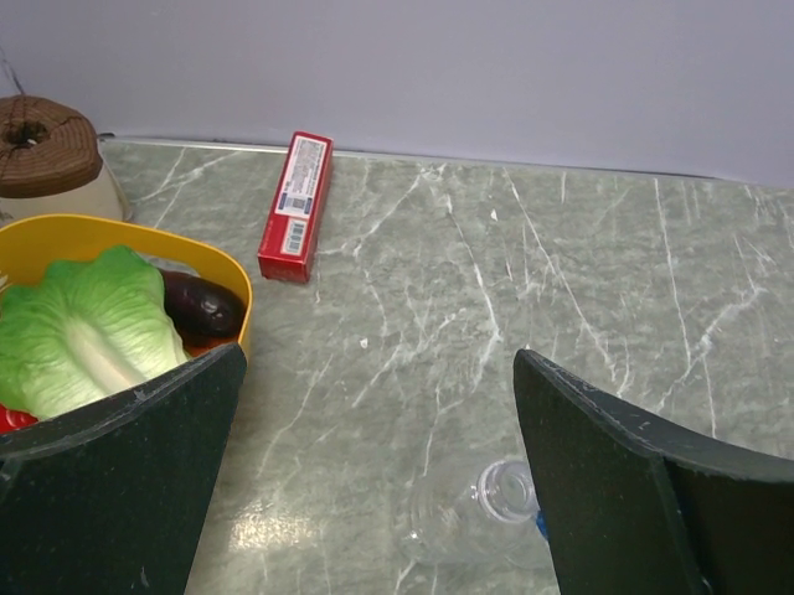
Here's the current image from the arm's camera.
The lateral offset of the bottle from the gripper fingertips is 0.052 meters right.
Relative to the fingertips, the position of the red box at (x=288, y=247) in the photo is higher.
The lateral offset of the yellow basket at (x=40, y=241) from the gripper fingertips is 0.276 meters left.
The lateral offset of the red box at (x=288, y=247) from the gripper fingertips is 0.107 meters left.
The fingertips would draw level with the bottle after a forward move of 0.051 meters.
